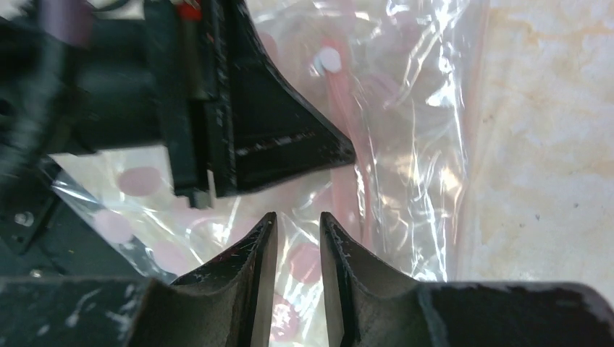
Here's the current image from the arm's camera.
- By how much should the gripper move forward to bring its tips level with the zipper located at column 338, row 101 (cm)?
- 9.5 cm
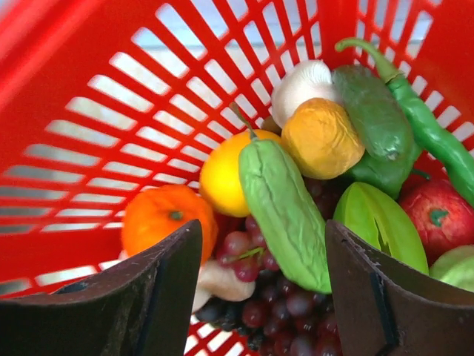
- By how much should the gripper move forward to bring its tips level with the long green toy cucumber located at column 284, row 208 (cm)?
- 4.0 cm
